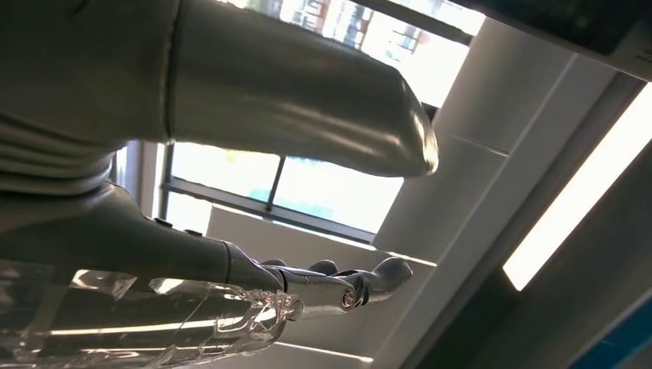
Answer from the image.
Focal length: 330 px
[request] Calculate the distance from point x=536, y=179 to point x=404, y=295. [m] Leave out the unit.
[reply] 1.15
[request] Calculate the distance from point x=617, y=327 to point x=299, y=261. [m] Leave out the unit.
[reply] 1.65
[request] how far away is point x=299, y=261 from the camera in this shot
[m] Leave out the unit.
[reply] 2.28
[request] For this photo, is point x=617, y=327 or point x=536, y=179 closer to the camera?
[reply] point x=617, y=327
[request] Let me know the depth of point x=404, y=295. [m] Leave out the unit.
[reply] 2.38
